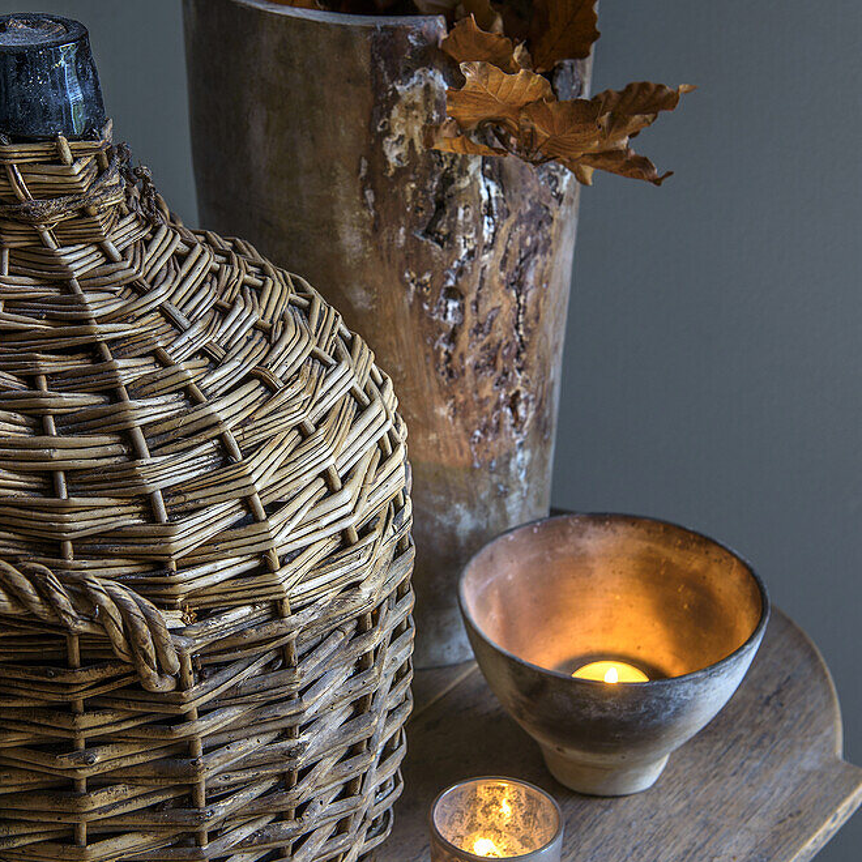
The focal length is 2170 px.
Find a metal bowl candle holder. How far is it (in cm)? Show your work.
Pixel: (610, 639)
Edge pixels: (462, 615), (750, 661)
Apparent span = √((750 - 462)² + (661 - 615)²) = 292 px
Real span ≈ 15.0 cm
Depth = focal length · real span / apparent span = 2170 · 15.0 / 292 = 111.5 cm
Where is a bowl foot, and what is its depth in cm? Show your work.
Pixel: (602, 773)
Edge pixels: (547, 768), (657, 776)
Apparent span = √((657 - 547)² + (776 - 768)²) = 110 px
Real span ≈ 5.4 cm
Depth = focal length · real span / apparent span = 2170 · 5.4 / 110 = 106.5 cm
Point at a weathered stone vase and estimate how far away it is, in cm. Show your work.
Pixel: (402, 237)
Edge pixels: (316, 12), (466, 656)
Apparent span = √((466 - 316)² + (656 - 12)²) = 661 px
Real span ≈ 32.8 cm
Depth = focal length · real span / apparent span = 2170 · 32.8 / 661 = 107.7 cm
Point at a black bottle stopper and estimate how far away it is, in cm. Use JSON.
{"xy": [30, 77], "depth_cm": 89.5}
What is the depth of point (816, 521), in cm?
130.1
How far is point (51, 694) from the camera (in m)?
0.850
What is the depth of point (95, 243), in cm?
92.0
